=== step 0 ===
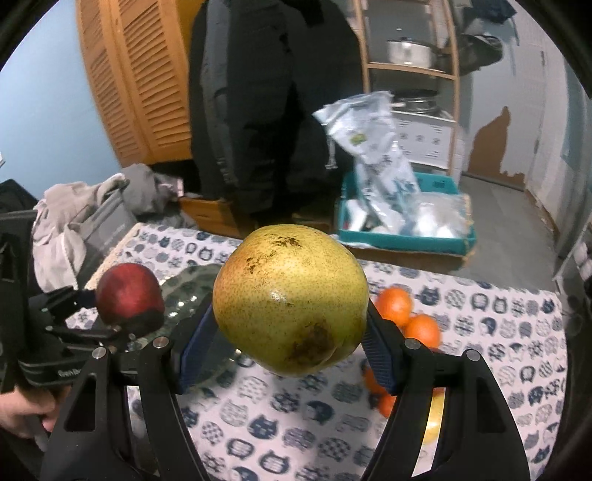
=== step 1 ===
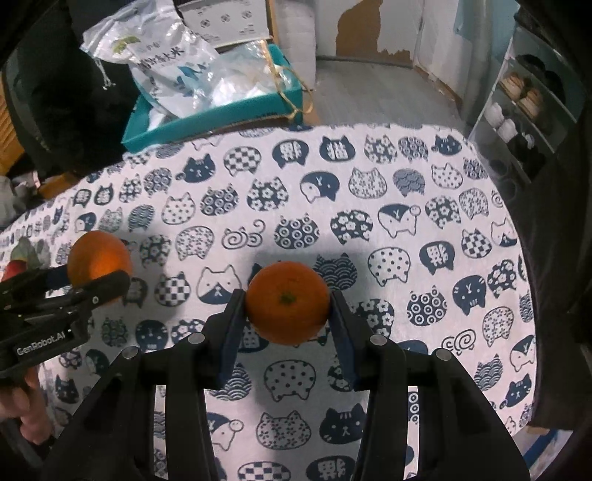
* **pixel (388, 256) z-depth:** 0.194 metres
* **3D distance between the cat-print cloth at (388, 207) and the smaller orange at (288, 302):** 0.163 metres
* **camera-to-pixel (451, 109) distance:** 0.875 metres
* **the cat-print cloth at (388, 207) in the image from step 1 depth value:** 0.211 metres
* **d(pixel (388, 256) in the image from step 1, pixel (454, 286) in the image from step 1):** 0.075 metres
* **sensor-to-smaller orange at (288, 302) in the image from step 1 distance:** 0.098 metres
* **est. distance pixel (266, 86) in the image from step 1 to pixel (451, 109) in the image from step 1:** 1.195 metres
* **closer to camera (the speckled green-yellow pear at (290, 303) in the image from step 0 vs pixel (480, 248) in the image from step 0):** The speckled green-yellow pear at (290, 303) in the image from step 0
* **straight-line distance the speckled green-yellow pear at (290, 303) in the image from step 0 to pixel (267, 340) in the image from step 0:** 0.016 metres
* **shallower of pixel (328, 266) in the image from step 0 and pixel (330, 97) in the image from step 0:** Pixel (328, 266) in the image from step 0
